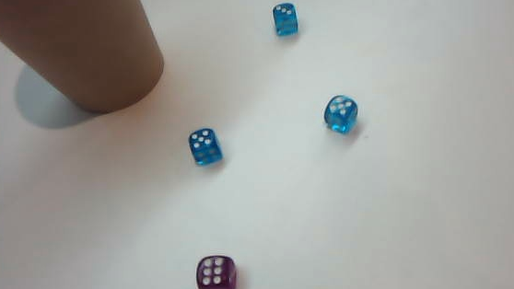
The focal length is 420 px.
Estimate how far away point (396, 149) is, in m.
0.179
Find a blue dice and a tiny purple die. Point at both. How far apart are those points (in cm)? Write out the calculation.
Blue dice: at (342, 109), depth ≈ 17.9 cm
Tiny purple die: at (216, 271), depth ≈ 15.0 cm
Offset across the image ≈ 7.8 cm
Depth offset = 17.9 - 15.0 = 2.9 cm
Total distance = √(offset across the image² + depth offset²) = √(7.8² + 2.9²) = 8.3 cm
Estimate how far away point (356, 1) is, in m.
0.230
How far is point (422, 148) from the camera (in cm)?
17.8
